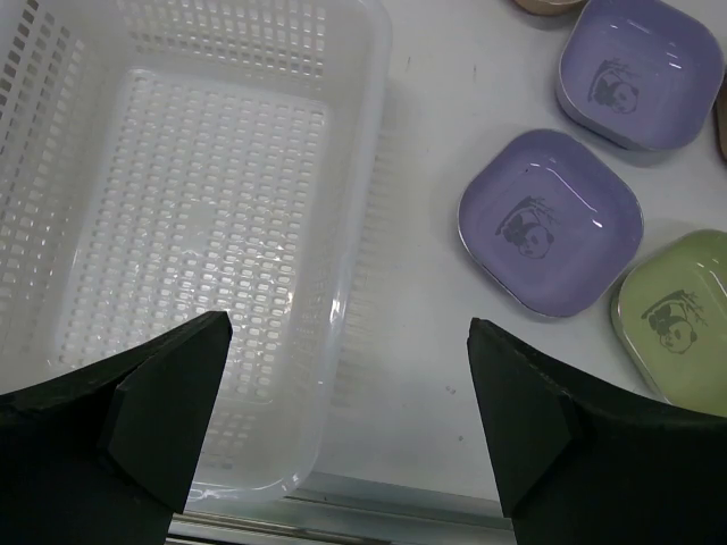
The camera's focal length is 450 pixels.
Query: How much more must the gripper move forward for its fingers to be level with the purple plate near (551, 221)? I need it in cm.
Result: 21.5 centimetres
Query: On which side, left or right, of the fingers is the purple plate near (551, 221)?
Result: right
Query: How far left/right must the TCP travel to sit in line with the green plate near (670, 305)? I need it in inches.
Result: right 11.2 inches
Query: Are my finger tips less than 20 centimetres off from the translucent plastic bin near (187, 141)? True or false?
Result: false
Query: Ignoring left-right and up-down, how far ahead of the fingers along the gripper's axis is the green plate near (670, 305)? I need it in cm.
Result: 15.4 centimetres
